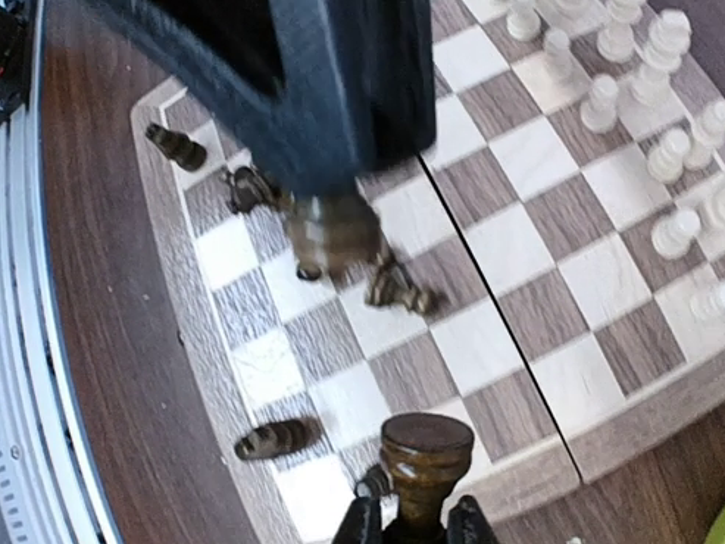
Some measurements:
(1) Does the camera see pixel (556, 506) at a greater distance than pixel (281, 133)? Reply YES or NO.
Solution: YES
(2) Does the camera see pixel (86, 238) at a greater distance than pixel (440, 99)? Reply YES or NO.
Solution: YES
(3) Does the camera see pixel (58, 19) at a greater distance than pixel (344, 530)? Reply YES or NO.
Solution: YES
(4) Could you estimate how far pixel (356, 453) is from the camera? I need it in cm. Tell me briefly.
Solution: Pixel (356, 453) sits 20.2 cm from the camera.
